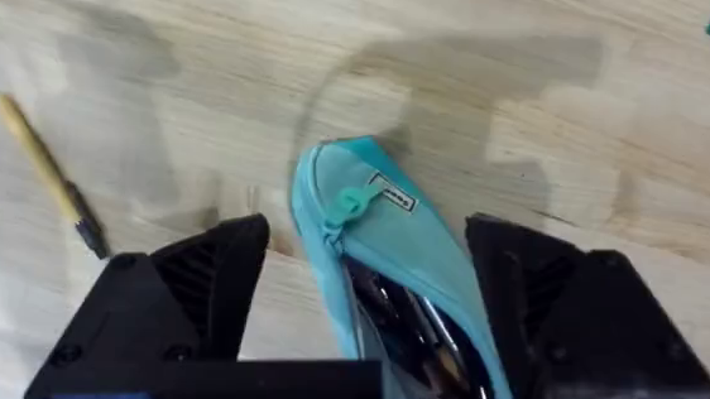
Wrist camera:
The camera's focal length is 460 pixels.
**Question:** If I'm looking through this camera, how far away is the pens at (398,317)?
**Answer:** Approximately 31.6 centimeters

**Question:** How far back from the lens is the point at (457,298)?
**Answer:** Approximately 25.4 centimeters

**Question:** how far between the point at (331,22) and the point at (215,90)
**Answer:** Approximately 9.8 centimeters

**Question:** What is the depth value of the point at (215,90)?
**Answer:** Approximately 33.8 centimeters

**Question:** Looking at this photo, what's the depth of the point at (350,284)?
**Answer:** Approximately 25.6 centimeters

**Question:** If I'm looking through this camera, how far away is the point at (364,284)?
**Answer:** Approximately 29.4 centimeters

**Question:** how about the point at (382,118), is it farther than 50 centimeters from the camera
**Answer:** No

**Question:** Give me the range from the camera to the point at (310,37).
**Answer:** Approximately 32.4 centimeters

